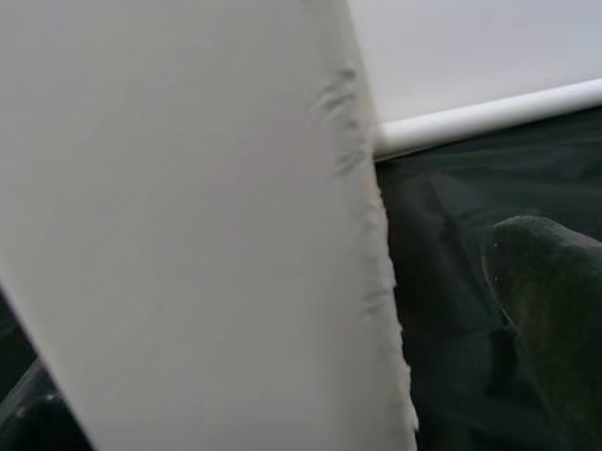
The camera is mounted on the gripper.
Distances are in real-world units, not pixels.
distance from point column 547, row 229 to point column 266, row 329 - 2 inches
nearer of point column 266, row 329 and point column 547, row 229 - point column 266, row 329
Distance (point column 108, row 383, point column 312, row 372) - 1 inch
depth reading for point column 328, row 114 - 2 inches
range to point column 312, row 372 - 3 inches
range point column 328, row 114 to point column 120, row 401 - 2 inches
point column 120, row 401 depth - 3 inches
